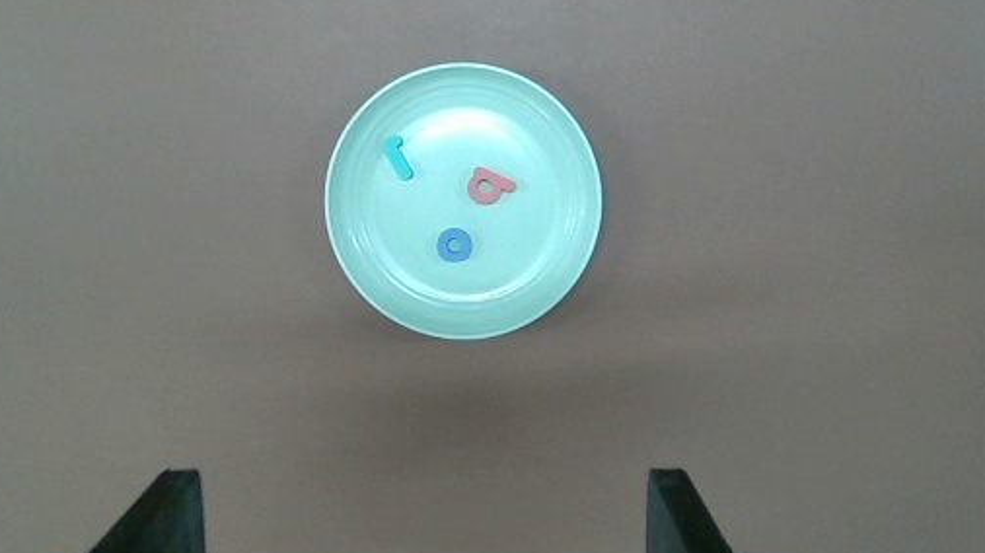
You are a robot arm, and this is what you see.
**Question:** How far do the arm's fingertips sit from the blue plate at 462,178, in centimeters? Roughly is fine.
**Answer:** Around 40 cm, I'd say.

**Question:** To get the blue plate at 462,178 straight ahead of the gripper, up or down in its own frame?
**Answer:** The gripper should go up.

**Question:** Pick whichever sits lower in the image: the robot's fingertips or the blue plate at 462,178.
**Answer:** The robot's fingertips are lower in the image.

